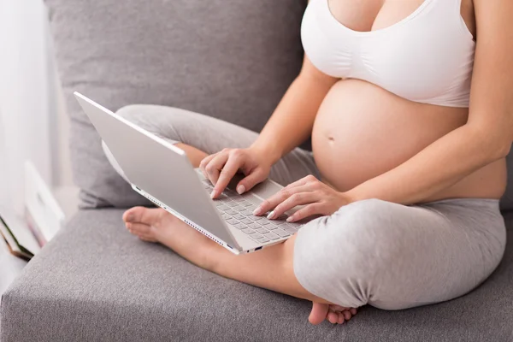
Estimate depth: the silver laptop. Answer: 1.69 meters.
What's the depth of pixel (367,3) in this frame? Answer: 1.98 meters.
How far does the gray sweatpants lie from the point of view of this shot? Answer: 1.72 meters.
